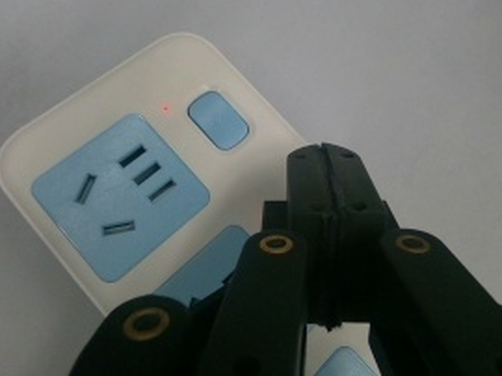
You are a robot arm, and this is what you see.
Q: The tiny red light is how far from the camera in inches?
A: That's 4.7 inches.
Q: More than 1 inch wide: is that true of the small blue switch? Answer yes or no.
A: no
Q: What is the longest dimension of the small blue switch in inches?
A: Roughly 0.7 inches at its longest.
